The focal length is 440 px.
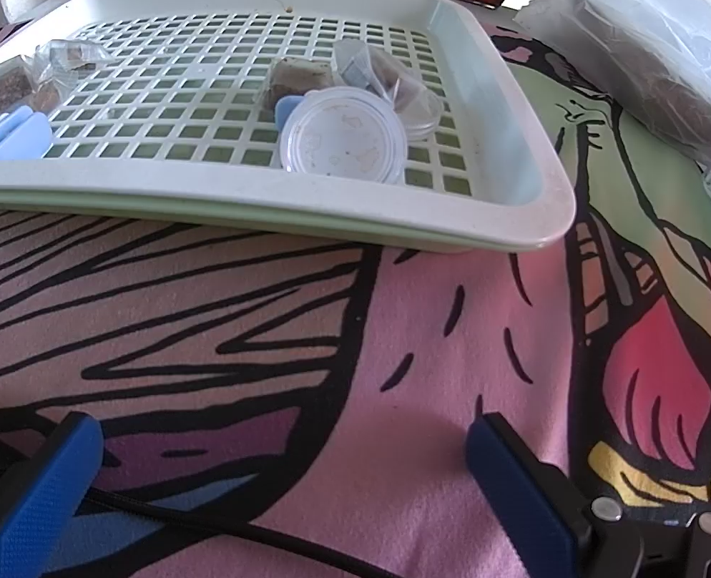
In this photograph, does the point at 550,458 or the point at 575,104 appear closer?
the point at 550,458

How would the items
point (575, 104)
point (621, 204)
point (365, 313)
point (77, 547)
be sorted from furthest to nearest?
point (575, 104), point (621, 204), point (365, 313), point (77, 547)

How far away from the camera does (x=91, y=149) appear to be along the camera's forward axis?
15.7 centimetres

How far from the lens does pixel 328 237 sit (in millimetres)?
156

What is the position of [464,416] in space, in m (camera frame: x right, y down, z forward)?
(0.033, 0.037, 0.122)

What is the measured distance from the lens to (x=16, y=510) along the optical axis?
53mm

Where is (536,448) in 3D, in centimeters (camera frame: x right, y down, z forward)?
(5.5, 4.6, 11.7)

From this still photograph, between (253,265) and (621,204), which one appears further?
(621,204)

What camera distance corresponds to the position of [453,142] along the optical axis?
0.19 metres

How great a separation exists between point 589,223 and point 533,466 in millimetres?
139

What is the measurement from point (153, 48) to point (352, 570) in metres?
0.29

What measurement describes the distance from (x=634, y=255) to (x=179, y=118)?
0.708 feet

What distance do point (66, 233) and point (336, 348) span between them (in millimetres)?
113

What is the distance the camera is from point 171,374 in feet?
0.39

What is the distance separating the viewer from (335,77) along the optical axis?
0.18 m

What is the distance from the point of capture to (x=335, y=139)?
0.14 m

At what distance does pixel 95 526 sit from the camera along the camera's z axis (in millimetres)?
87

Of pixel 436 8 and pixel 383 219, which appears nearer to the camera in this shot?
pixel 383 219

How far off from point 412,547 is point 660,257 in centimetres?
17.3

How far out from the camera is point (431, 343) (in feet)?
0.44

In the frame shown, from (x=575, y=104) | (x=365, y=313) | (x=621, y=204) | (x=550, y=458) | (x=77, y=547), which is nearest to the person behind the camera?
(x=77, y=547)

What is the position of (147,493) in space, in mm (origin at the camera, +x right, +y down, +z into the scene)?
(-52, 54, 96)

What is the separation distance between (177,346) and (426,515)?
0.09 meters
